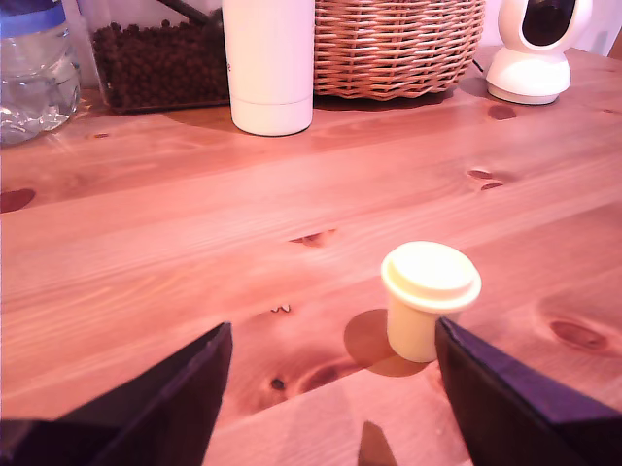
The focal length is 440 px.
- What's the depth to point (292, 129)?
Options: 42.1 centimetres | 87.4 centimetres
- 42.1 centimetres
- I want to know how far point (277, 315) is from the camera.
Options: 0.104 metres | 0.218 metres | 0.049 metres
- 0.218 metres
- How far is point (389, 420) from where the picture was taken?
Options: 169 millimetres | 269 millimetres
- 169 millimetres
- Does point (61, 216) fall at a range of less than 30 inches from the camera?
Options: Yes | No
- Yes
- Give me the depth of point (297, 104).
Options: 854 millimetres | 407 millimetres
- 407 millimetres
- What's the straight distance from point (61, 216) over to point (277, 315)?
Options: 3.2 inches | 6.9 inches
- 6.9 inches
